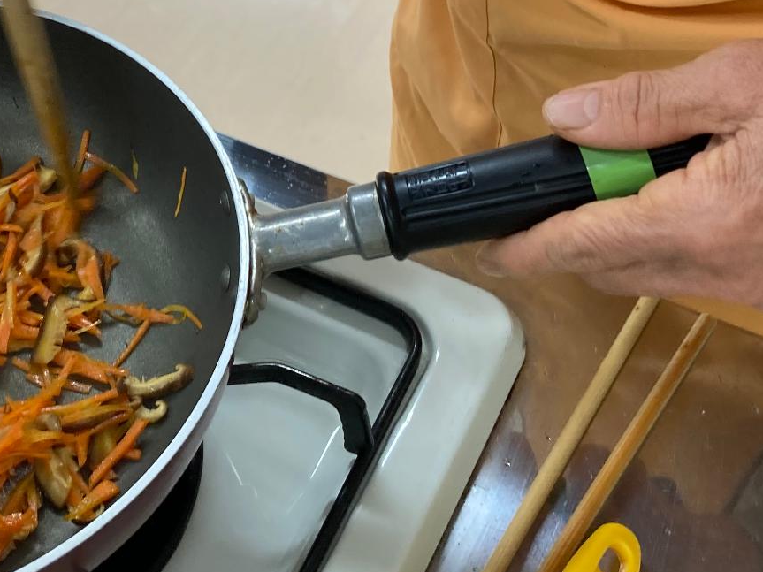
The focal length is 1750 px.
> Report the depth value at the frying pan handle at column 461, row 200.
About 52.1 cm
